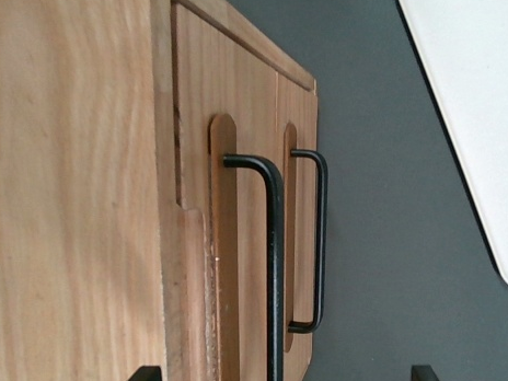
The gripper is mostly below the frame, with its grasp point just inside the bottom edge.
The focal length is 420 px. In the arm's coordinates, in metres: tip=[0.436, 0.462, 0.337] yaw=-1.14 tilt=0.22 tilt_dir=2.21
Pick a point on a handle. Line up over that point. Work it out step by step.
Handle: at (301, 327)
Going straight down, the gripper lands at: (367, 222)
Error right in the image ≈ -0.049 m
Error up in the image ≈ -0.080 m
Image right, in the arm's axes = (cos(yaw), sin(yaw)) = (cos(-1.14), sin(-1.14)) = (0.418, -0.909)
Image up, in the arm's axes = (-sin(yaw), cos(yaw)) = (0.909, 0.418)
Move = error right × image right + error up × image up = -0.049 × (0.418, -0.909) + (-0.080) × (0.909, 0.418) = (-0.093, 0.011) m
Goal = tip + move = (0.436, 0.462) + (-0.093, 0.011) = (0.343, 0.473) m
Length of the move = √((-0.093)² + 0.011²) = 0.094 m
Lined up before the move (within 0.02 m)? 0.094 ≥ 0.02, so no
